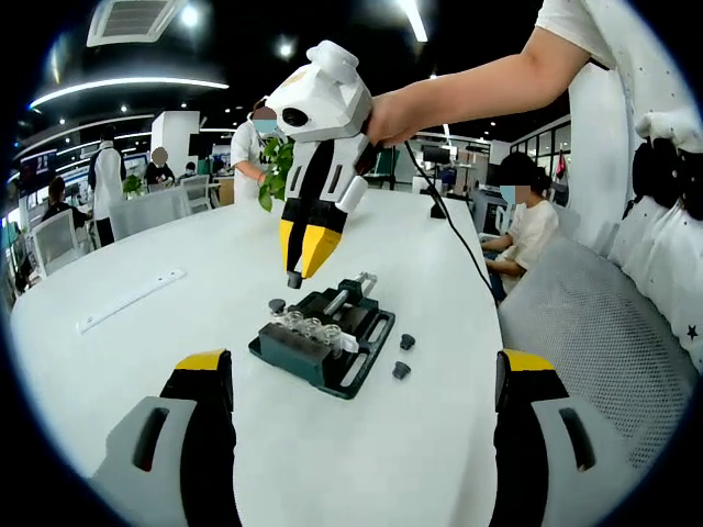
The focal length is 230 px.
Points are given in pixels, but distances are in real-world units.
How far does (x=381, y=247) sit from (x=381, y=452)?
49.0 cm

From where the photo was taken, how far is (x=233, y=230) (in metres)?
0.690

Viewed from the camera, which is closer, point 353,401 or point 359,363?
point 353,401

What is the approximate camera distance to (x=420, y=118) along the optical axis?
0.670 feet

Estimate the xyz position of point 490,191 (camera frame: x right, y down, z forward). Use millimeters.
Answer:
(1773, -897, 2772)

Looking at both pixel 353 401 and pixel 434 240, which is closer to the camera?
pixel 353 401

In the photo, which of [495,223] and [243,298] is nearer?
[243,298]

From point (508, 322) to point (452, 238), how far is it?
0.435 metres

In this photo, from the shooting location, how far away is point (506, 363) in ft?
0.259

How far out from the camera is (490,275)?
99.6cm

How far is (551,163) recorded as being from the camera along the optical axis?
3212 mm

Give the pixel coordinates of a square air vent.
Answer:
(130, 18)

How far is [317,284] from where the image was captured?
0.405 m

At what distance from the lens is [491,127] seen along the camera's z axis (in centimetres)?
479.6

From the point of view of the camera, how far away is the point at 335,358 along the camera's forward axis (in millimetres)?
212

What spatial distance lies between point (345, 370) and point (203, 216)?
3.242 ft

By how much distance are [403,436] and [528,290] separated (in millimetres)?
279

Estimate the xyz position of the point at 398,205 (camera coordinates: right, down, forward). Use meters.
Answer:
(0.188, -0.261, 1.167)
